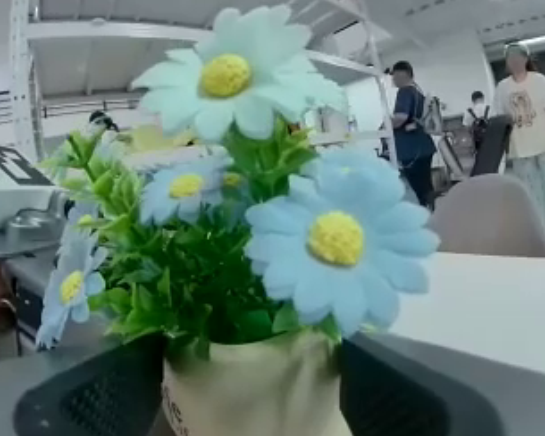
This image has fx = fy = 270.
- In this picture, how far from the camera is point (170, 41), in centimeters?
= 79.4
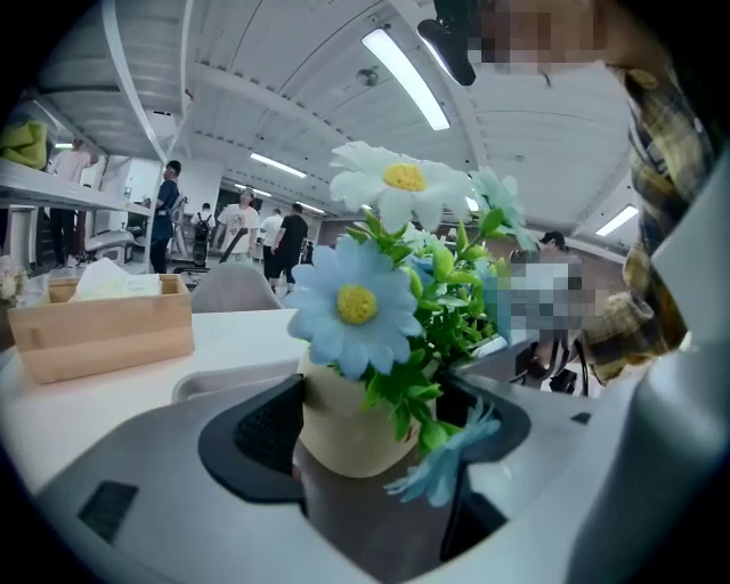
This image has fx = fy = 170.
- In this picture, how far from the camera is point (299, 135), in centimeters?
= 233.3
